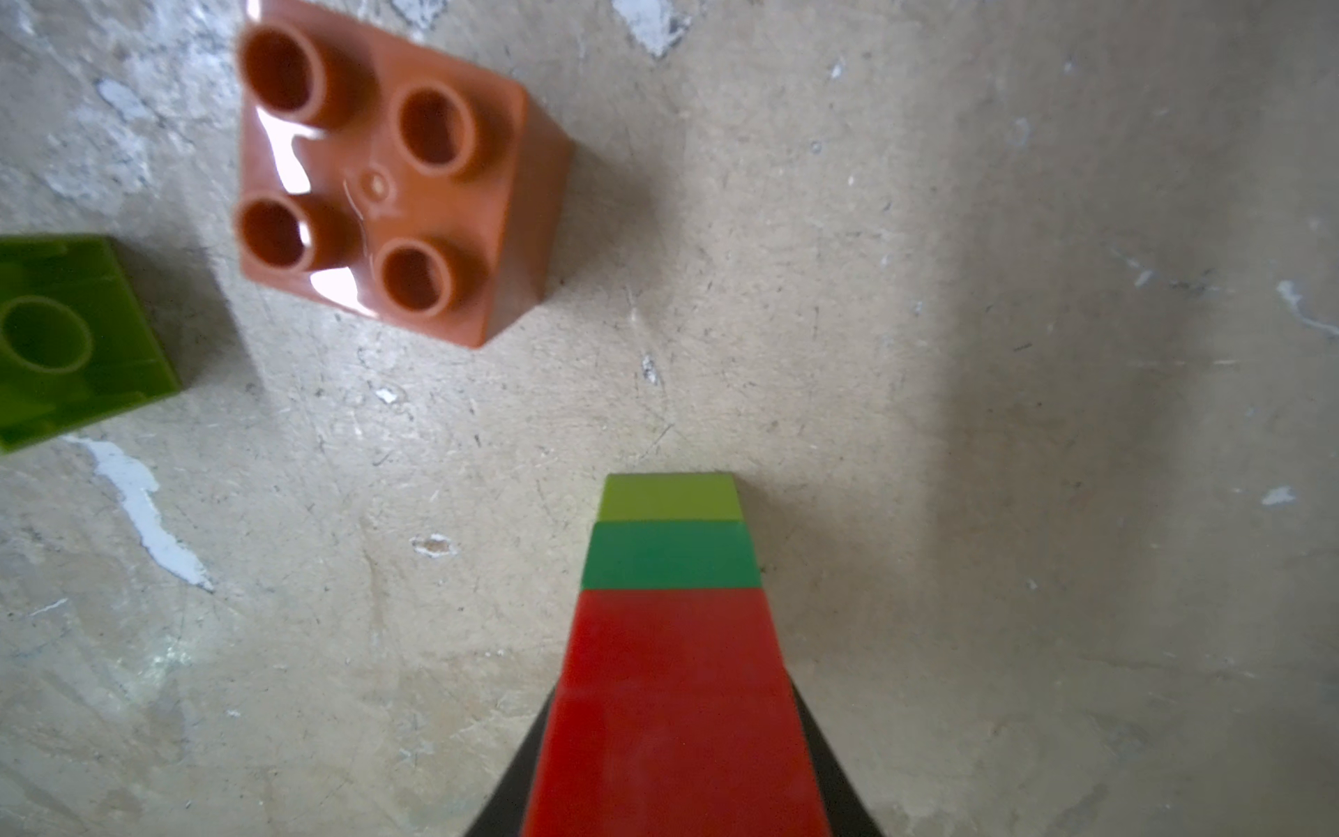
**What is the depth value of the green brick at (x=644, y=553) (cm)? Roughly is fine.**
The camera is 9 cm from the green brick at (x=644, y=553).

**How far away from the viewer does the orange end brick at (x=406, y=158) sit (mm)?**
The depth is 53 mm.

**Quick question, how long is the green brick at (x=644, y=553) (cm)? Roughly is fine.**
3 cm or so.

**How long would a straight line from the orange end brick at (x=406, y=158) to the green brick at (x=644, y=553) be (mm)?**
67 mm

